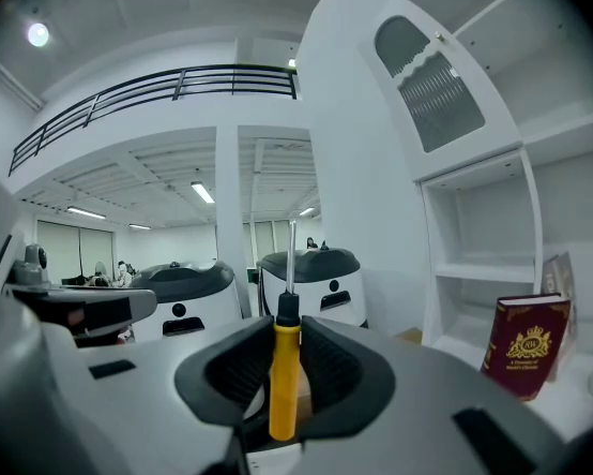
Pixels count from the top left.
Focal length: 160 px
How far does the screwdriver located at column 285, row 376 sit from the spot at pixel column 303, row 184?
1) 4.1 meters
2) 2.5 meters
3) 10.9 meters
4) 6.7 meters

1) 4.1 meters

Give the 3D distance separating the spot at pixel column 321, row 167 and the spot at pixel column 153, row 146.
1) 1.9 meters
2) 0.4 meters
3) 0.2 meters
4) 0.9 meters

1) 1.9 meters

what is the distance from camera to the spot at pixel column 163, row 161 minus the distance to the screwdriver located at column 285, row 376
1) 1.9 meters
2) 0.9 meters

1) 1.9 meters

